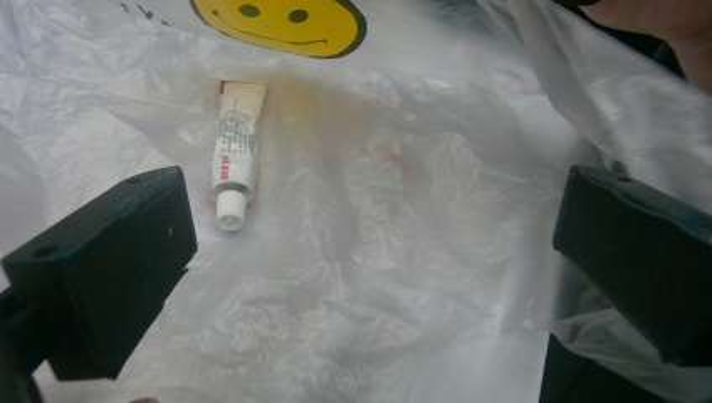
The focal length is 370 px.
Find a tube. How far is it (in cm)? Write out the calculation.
Location: (235, 151)
Edge pixels: (214, 154), (256, 158)
Size in the image = sqrt((256 - 214)**2 + (158 - 154)**2) = 42 px
Actual size ~ 2.3 cm
Distance from the camera = focal length * actual size / size in the image = 370 * 2.3 / 42 = 20.3 cm
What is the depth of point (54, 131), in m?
0.194
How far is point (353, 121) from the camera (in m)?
0.243
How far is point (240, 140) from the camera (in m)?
0.212
